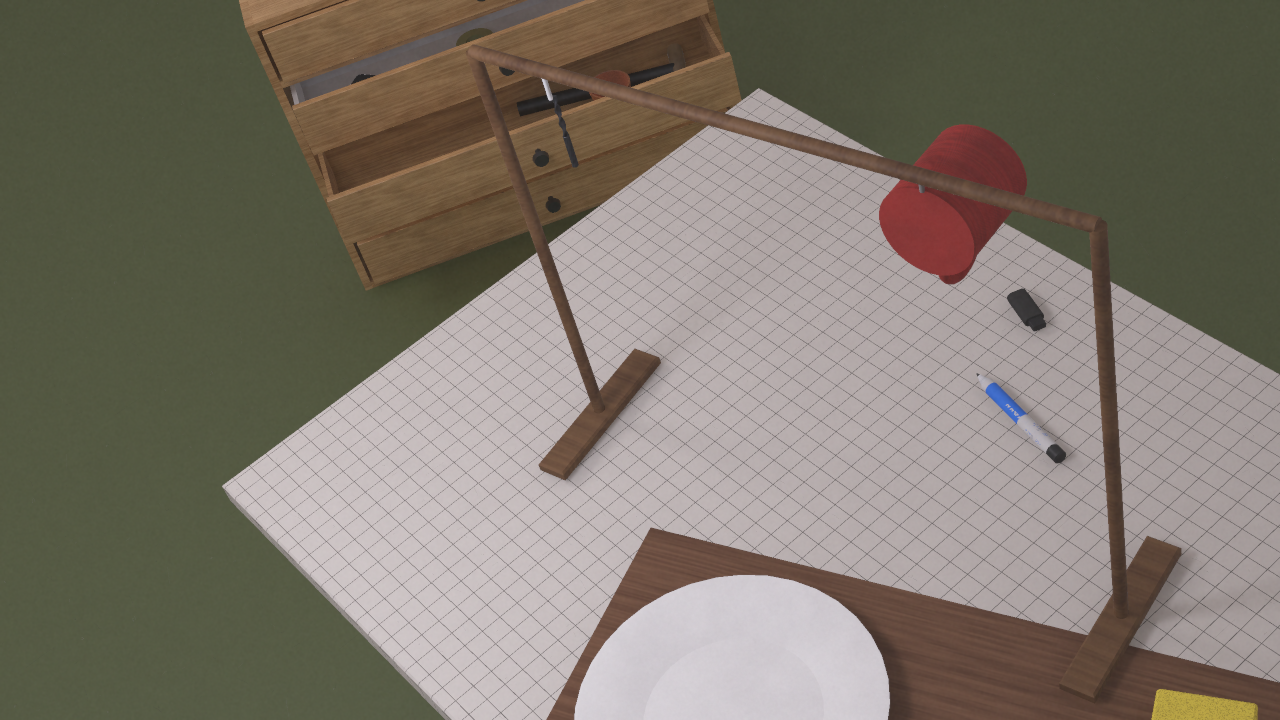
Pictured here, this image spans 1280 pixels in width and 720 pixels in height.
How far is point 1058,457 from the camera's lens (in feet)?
5.361

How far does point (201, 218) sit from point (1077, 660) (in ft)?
8.285

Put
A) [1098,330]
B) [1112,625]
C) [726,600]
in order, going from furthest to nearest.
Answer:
[726,600] → [1112,625] → [1098,330]

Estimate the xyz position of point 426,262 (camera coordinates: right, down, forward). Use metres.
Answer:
(-0.383, -0.175, 3.386)

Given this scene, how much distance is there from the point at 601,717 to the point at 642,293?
50.5cm

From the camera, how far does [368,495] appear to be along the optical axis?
1.794m

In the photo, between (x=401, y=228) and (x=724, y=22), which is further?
(x=724, y=22)

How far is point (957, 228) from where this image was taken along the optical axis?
4.215ft

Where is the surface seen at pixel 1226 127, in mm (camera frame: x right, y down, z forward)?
(997, -395, 3207)

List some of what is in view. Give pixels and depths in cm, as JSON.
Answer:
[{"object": "plug", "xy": [1027, 309], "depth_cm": 175.6}]

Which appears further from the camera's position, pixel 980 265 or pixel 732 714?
pixel 980 265

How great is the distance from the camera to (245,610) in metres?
2.955

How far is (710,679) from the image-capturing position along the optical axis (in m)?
1.562

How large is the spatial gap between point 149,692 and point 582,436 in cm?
138.8

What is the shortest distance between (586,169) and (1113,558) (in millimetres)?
2011

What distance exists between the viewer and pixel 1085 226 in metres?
1.203

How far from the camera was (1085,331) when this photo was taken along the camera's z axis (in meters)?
1.737

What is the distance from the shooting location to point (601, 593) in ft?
5.427
